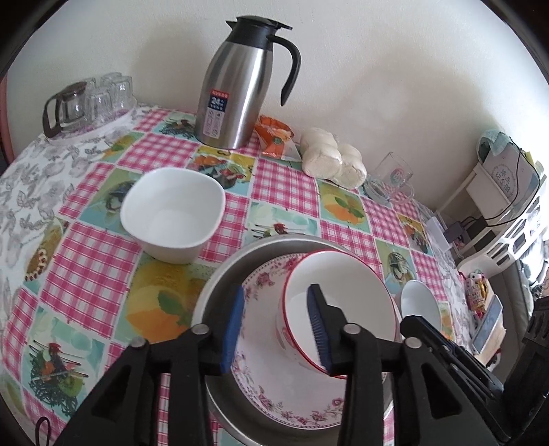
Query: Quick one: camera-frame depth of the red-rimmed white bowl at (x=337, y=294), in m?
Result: 0.208
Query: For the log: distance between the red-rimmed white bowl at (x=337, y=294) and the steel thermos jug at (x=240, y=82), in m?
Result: 0.358
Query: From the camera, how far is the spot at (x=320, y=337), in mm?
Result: 85
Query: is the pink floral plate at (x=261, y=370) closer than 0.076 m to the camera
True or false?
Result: False.
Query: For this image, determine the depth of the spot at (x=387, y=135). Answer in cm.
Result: 48.9
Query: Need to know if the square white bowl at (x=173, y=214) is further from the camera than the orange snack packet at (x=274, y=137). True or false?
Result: False.
